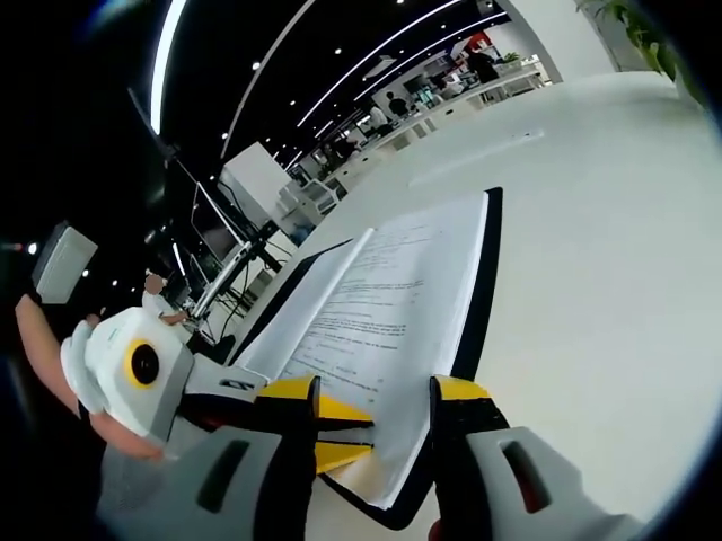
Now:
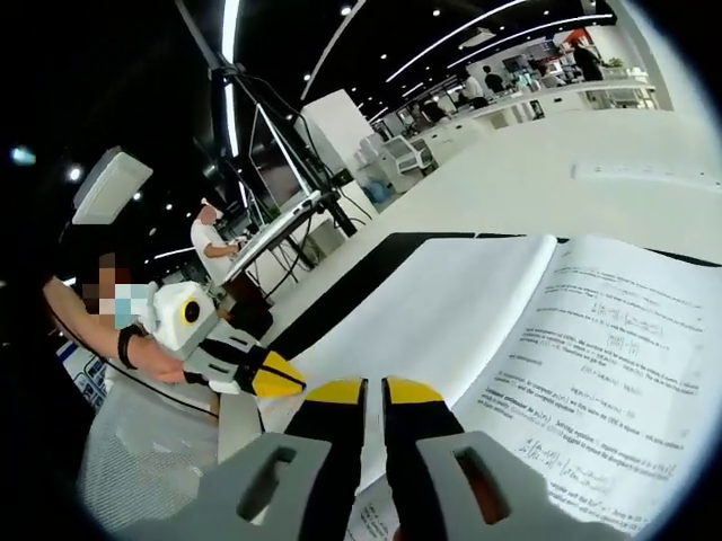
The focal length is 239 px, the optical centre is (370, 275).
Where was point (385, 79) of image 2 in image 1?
[296, 124]
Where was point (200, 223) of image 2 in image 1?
[148, 294]
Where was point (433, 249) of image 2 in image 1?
[321, 259]
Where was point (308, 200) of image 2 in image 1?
[243, 249]
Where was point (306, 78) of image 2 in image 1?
[224, 136]
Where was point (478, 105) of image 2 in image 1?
[384, 132]
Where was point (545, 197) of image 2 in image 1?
[384, 207]
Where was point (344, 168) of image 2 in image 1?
[269, 219]
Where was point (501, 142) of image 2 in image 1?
[381, 171]
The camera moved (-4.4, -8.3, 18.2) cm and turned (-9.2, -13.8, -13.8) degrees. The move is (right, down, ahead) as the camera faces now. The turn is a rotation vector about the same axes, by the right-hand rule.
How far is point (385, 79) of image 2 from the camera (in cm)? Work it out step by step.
In image 1: (296, 124)
Lens distortion: too large to triangulate
Depth ≈ 391.2 cm
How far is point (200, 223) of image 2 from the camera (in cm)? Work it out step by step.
In image 1: (148, 294)
Lens distortion: too large to triangulate
Depth ≈ 185.0 cm
